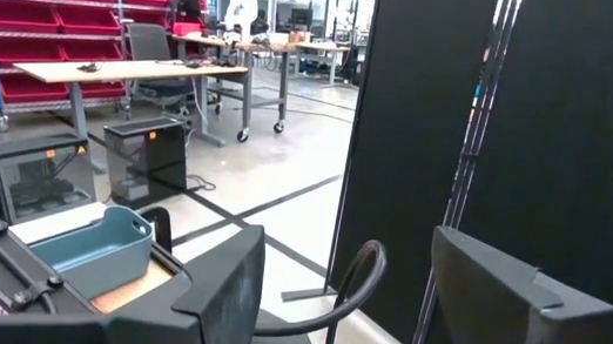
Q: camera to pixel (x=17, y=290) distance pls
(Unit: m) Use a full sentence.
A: The camera is separated from pixel (x=17, y=290) by 0.26 m.
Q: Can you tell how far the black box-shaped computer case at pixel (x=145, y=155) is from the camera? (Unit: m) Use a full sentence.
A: The black box-shaped computer case at pixel (x=145, y=155) is at a depth of 2.52 m.
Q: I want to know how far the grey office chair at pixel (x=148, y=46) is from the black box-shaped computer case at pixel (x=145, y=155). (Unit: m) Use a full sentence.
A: Taking depth into account, the grey office chair at pixel (x=148, y=46) and the black box-shaped computer case at pixel (x=145, y=155) are 1.54 m apart.
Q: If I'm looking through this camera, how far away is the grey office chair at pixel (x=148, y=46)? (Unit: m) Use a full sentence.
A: The depth of the grey office chair at pixel (x=148, y=46) is 3.54 m.
